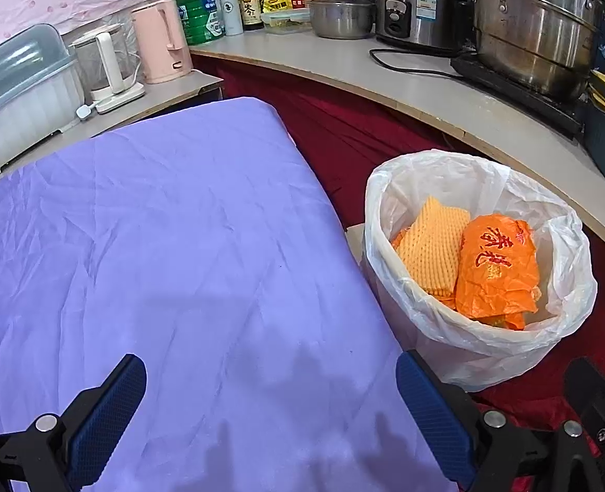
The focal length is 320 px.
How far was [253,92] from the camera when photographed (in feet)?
2.667

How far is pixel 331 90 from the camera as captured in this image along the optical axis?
1.892 ft

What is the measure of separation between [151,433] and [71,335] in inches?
4.87

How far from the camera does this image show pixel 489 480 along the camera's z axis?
0.046m

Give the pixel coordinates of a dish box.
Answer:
(12,95)

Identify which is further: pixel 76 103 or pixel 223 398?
pixel 76 103

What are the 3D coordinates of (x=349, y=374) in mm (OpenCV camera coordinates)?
(35, 91, 215)

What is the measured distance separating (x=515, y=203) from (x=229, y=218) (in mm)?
343

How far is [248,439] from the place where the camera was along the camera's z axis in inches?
7.11

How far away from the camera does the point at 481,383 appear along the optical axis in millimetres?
261

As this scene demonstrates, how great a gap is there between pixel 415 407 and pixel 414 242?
22.4 cm

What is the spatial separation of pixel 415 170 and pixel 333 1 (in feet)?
2.094

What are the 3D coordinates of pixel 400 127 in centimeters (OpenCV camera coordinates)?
(16.6, -19.6, 49.1)

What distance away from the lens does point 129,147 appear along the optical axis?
0.440 meters

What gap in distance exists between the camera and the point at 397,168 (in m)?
0.332

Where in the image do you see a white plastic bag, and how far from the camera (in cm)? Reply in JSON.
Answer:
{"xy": [528, 340], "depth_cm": 18.6}

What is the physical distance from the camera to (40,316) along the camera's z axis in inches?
9.14

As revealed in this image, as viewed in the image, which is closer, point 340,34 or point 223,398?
point 223,398

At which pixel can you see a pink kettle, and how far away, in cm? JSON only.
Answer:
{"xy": [164, 43], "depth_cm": 68.0}

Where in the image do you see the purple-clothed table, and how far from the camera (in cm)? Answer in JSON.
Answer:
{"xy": [142, 267], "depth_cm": 27.7}

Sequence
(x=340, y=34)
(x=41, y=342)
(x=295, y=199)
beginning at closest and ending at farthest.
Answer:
(x=41, y=342) → (x=295, y=199) → (x=340, y=34)
